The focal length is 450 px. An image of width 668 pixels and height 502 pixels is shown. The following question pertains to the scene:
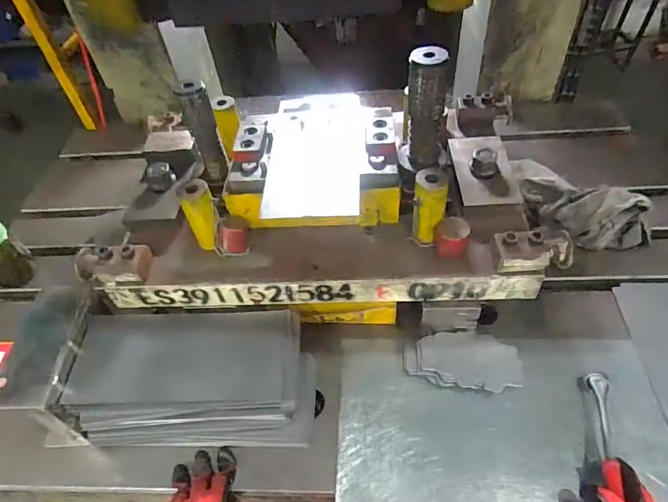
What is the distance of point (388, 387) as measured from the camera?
610mm

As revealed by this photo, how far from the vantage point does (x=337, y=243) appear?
63.5 cm

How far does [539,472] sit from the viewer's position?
0.54 metres

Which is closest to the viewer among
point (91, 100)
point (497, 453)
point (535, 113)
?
point (497, 453)

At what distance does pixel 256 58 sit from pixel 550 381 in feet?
6.34

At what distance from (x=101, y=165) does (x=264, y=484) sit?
87.7 centimetres

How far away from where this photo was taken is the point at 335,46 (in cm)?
231.4

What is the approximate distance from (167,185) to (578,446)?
0.67 meters

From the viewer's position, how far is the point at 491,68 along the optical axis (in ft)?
3.23

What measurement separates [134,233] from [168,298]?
11.7cm

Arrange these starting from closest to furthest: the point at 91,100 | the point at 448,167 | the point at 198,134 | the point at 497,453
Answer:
1. the point at 497,453
2. the point at 198,134
3. the point at 448,167
4. the point at 91,100

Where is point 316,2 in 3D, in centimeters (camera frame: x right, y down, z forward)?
(-8.6, -119.8, 219.5)

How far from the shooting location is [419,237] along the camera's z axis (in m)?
0.61

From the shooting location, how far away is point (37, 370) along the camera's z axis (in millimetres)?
544

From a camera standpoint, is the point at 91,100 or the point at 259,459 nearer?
the point at 259,459

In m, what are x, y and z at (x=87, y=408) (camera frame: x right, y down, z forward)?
(-0.299, 0.190, 0.551)

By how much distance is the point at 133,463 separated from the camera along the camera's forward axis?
0.61m

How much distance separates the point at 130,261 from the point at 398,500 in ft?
1.45

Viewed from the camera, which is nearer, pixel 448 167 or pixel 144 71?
pixel 448 167

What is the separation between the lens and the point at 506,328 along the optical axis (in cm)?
68.3

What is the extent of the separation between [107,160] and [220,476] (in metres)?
0.86

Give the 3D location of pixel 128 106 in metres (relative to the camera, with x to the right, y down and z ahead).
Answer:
(-0.503, -0.352, 1.111)
